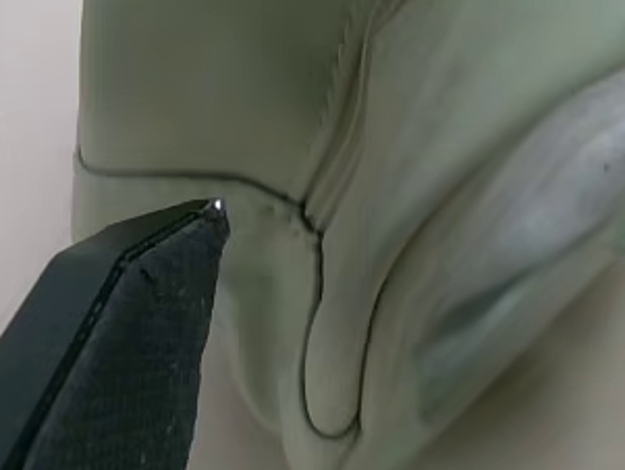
range to pixel [187, 283] - 9.3 cm.
pixel [285, 215] depth estimate - 13.1 cm.
pixel [439, 23] z-depth - 10.3 cm.
pixel [586, 402] range from camera - 20.9 cm.
